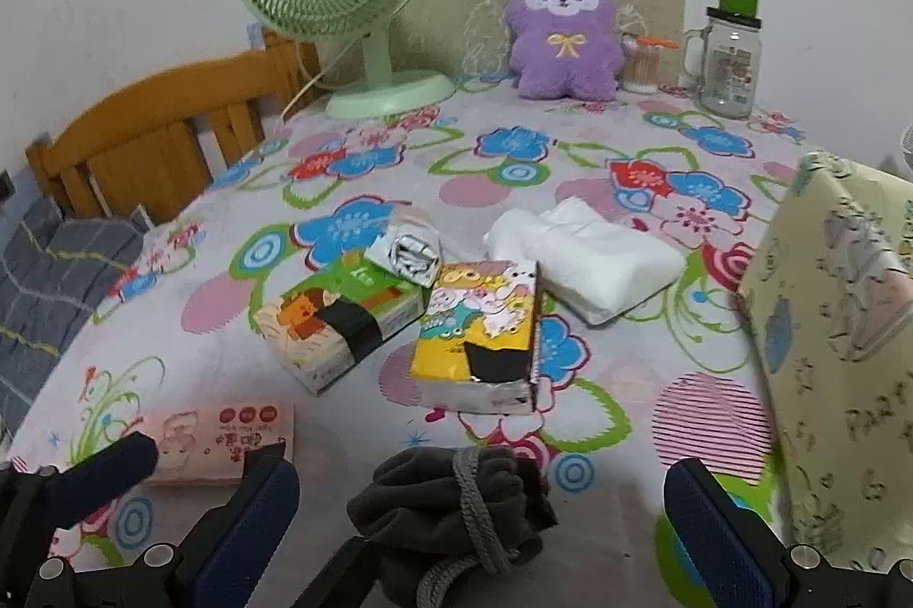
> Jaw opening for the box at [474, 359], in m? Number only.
0.048
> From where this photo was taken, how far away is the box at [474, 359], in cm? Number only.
17.3
